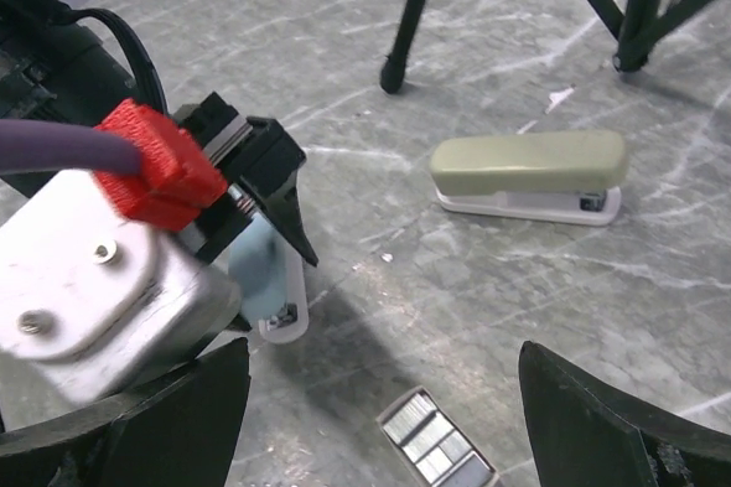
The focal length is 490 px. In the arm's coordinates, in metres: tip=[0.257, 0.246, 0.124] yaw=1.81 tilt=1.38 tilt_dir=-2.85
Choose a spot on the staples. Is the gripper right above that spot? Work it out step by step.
Staples: pixel (436, 450)
Where the gripper would land: (440, 432)
Gap right in the image: about -0.002 m
Gap up in the image: about -0.009 m
Image right, in the arm's axes = (cos(yaw), sin(yaw)) = (cos(1.81), sin(1.81)) = (-0.237, 0.972)
Image up, in the arm's axes = (-sin(yaw), cos(yaw)) = (-0.972, -0.237)
Move = gap right * image right + gap up * image up = -0.002 * (-0.237, 0.972) + (-0.009) * (-0.972, -0.237) = (0.009, 0.000) m
Goal = tip + move = (0.257, 0.246) + (0.009, 0.000) = (0.266, 0.246) m
Length of the move = sqrt(0.009^2 + 0.000^2) = 0.009 m
Lined up (within 0.02 m)? 0.009 < 0.02, so yes
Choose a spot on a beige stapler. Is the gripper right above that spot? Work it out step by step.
Beige stapler: pixel (529, 174)
Where the gripper would land: (440, 432)
Gap right in the image: about 0.057 m
Gap up in the image: about 0.121 m
Image right, in the arm's axes = (cos(yaw), sin(yaw)) = (cos(1.81), sin(1.81)) = (-0.237, 0.972)
Image up, in the arm's axes = (-sin(yaw), cos(yaw)) = (-0.972, -0.237)
Move = gap right * image right + gap up * image up = 0.057 * (-0.237, 0.972) + 0.121 * (-0.972, -0.237) = (-0.131, 0.027) m
Goal = tip + move = (0.257, 0.246) + (-0.131, 0.027) = (0.126, 0.273) m
Length of the move = sqrt((-0.131)^2 + 0.027^2) = 0.134 m
Lined up (within 0.02 m)? 0.134 >= 0.02, so no
